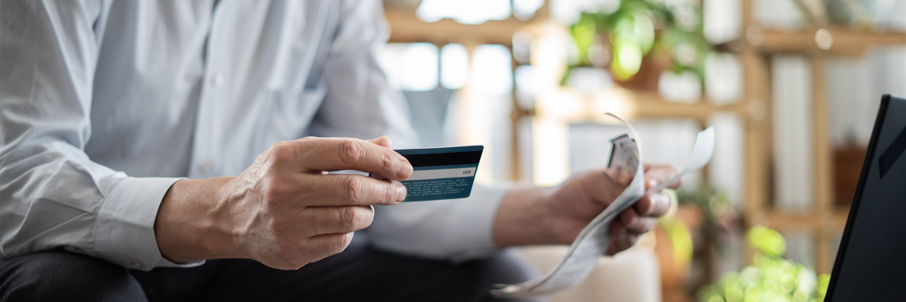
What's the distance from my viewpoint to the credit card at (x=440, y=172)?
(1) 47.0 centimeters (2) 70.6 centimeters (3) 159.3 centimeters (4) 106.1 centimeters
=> (1) 47.0 centimeters
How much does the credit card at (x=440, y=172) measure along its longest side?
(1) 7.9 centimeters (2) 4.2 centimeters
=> (1) 7.9 centimeters
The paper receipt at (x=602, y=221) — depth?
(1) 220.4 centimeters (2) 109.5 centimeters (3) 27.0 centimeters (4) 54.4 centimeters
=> (4) 54.4 centimeters
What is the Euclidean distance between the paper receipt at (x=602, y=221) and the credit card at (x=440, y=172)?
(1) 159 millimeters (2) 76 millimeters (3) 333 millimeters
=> (1) 159 millimeters
